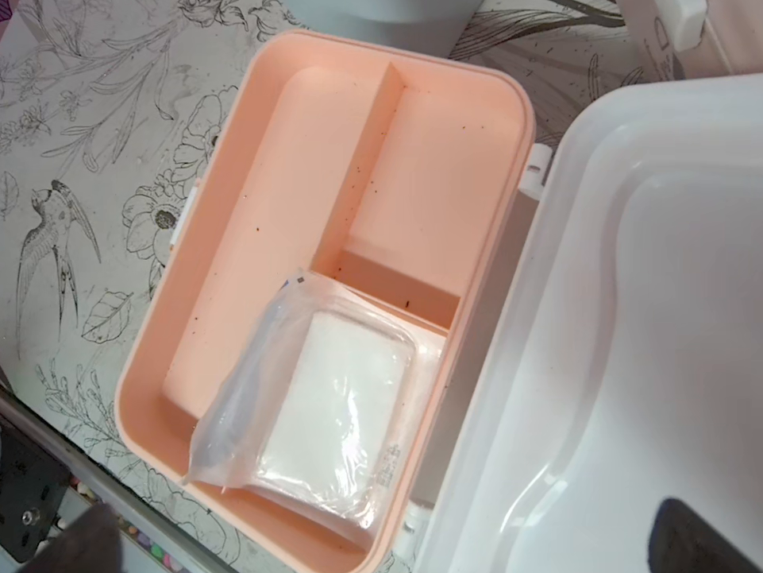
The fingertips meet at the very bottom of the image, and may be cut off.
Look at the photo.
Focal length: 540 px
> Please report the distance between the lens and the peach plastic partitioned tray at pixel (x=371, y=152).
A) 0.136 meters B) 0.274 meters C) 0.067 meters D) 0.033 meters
B) 0.274 meters
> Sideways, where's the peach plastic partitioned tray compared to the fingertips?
0.007 meters left
